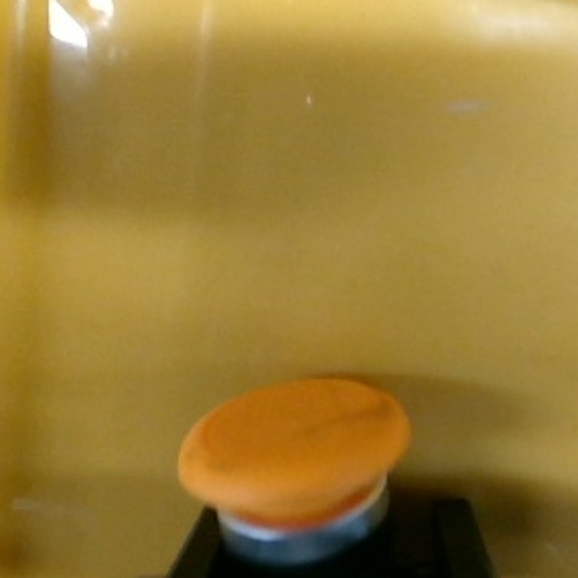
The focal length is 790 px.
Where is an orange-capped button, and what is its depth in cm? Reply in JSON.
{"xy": [293, 453], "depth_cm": 12.7}
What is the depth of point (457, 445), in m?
0.150
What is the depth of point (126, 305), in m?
0.153
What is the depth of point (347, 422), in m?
0.134
